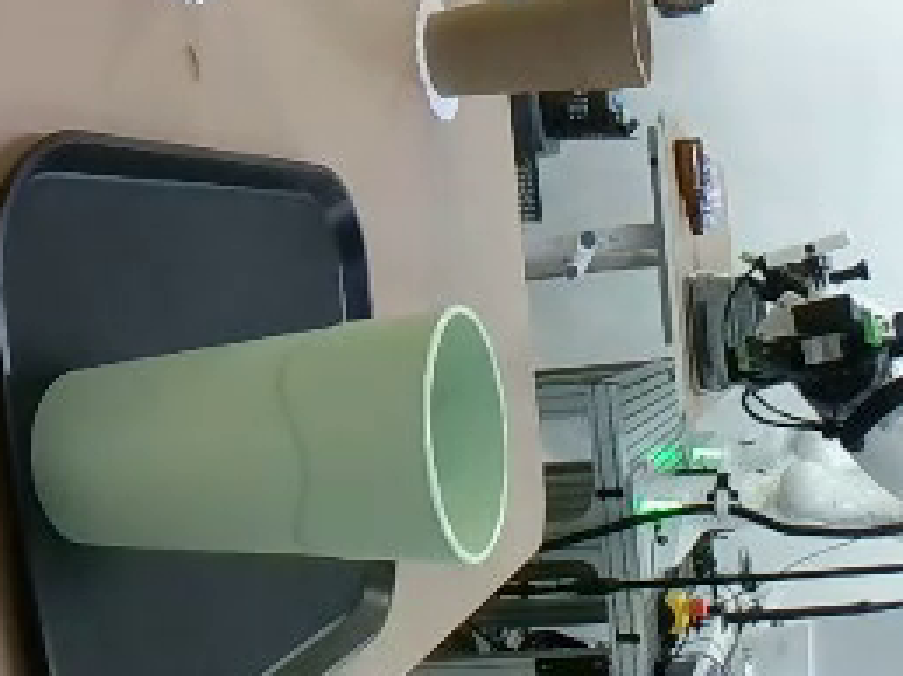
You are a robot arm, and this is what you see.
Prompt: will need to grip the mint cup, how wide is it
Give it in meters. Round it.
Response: Approx. 0.07 metres.

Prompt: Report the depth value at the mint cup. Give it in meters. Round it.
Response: Approx. 0.39 metres.

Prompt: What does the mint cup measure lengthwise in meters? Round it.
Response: Approx. 0.18 metres.

